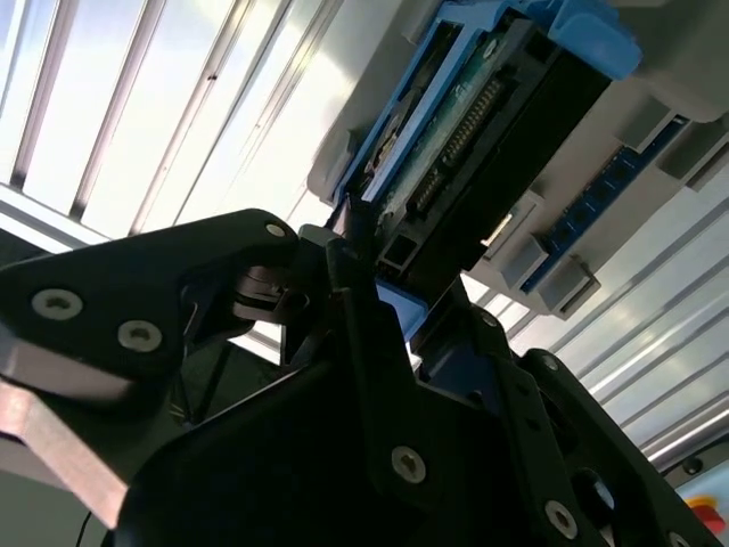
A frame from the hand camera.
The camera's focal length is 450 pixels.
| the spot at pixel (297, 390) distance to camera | 8.0 centimetres |
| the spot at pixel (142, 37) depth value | 25.3 centimetres |
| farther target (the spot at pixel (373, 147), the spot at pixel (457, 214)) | the spot at pixel (373, 147) |
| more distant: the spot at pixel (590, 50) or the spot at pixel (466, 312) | the spot at pixel (466, 312) |
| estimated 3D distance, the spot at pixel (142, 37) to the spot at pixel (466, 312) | 24.5 centimetres |
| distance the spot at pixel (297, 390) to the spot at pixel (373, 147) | 15.4 centimetres |
